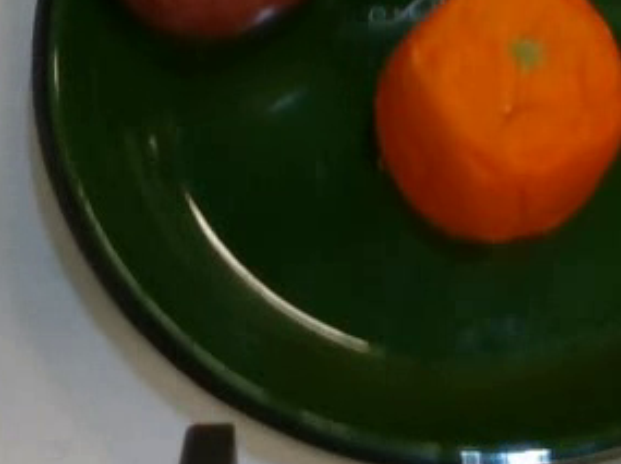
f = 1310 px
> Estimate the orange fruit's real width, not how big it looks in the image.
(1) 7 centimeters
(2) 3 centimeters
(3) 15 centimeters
(1) 7 centimeters
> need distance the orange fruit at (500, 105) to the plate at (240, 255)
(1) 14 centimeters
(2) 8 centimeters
(2) 8 centimeters
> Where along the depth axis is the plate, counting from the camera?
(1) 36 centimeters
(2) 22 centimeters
(1) 36 centimeters
